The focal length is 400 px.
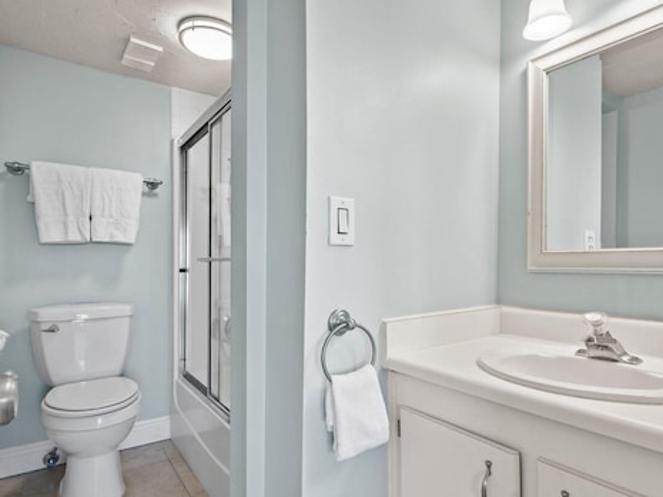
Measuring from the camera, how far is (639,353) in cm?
106

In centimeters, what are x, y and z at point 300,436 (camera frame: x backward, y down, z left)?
(-104, 49, 8)

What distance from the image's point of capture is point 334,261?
3.51ft

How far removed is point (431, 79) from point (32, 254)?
7.32ft

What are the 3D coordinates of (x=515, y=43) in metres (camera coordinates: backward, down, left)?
(-1.47, -0.78, -0.70)

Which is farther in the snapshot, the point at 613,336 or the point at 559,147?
the point at 559,147

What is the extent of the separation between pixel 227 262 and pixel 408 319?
1.10 metres

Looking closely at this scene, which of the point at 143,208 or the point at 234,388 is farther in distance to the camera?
the point at 143,208

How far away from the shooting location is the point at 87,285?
2.42m

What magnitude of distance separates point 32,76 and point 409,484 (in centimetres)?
269

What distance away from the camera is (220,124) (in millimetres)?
2124

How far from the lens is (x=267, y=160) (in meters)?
1.19

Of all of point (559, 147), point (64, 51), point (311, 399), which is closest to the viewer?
point (311, 399)

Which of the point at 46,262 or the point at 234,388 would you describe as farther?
the point at 46,262

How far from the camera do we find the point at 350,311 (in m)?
1.09

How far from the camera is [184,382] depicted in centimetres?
240

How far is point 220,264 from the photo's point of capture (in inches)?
83.1

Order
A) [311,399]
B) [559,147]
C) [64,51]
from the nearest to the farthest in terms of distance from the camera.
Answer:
1. [311,399]
2. [559,147]
3. [64,51]

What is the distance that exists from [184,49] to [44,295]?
4.95 ft

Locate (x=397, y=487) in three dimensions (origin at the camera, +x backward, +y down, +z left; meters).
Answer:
(-1.11, 0.69, -0.19)

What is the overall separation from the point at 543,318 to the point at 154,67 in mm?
2428

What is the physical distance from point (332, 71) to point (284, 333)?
2.34 ft

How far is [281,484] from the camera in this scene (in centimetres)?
110
